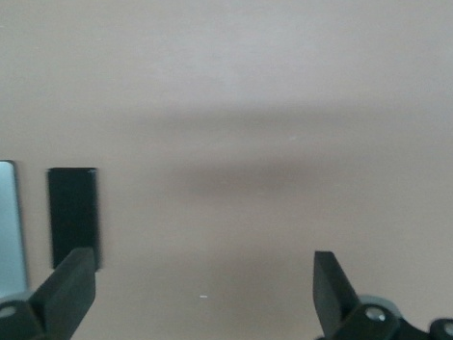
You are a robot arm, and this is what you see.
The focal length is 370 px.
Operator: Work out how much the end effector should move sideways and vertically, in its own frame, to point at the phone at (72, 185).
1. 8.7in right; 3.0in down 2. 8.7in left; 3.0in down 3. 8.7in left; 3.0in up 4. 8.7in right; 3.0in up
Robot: 2
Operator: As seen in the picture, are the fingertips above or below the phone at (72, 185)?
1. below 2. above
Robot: 1
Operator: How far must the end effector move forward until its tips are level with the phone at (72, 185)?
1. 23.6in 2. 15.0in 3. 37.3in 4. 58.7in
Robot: 2
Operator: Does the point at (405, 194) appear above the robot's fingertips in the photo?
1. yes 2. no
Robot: 1
